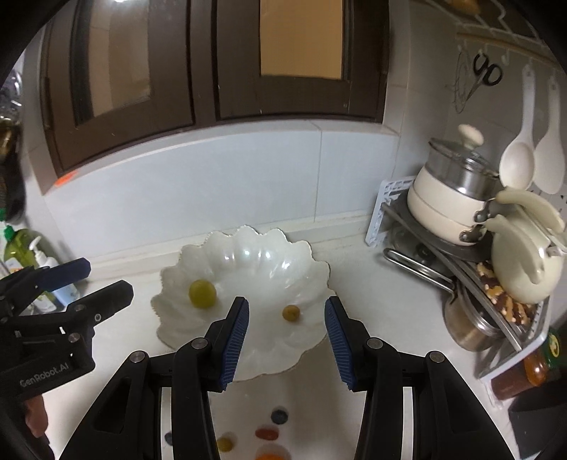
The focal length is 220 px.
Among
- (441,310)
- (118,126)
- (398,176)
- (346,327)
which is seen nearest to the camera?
(346,327)

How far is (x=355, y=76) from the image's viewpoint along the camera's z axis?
334 mm

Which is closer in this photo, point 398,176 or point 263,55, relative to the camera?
point 263,55

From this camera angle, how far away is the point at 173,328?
0.278 metres

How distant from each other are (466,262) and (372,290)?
0.189 metres

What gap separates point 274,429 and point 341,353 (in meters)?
0.242

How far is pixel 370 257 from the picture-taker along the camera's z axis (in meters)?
0.459

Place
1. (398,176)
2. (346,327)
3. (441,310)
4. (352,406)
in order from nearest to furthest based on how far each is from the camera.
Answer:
(346,327) → (352,406) → (441,310) → (398,176)

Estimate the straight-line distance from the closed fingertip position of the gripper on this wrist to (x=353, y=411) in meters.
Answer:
0.239

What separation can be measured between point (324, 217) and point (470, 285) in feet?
1.075

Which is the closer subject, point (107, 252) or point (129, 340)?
point (129, 340)

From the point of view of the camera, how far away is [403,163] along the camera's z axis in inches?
16.81

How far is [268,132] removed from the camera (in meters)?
0.324

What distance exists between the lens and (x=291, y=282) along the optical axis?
1.252 feet

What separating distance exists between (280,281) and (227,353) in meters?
0.318

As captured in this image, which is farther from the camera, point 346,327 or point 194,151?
point 194,151

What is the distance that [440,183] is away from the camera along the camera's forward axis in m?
0.273

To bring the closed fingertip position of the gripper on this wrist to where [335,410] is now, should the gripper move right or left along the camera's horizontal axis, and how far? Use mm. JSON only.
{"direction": "right", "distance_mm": 66}

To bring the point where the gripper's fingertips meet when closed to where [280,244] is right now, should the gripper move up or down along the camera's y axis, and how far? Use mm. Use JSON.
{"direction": "up", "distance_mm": 33}

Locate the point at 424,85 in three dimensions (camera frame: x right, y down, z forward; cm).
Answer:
(29.1, -33.3, 30.0)

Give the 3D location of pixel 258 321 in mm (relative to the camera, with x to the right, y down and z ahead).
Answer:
(-46, 127, 335)

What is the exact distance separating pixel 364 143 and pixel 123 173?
0.447m

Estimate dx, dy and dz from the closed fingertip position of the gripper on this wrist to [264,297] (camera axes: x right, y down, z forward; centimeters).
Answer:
(-4.1, 5.9, 24.2)

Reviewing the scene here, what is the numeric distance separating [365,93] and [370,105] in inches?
1.19

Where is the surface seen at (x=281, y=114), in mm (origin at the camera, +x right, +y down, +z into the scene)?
(-10, -244, 364)

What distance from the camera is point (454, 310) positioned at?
0.294 m

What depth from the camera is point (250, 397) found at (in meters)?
0.246
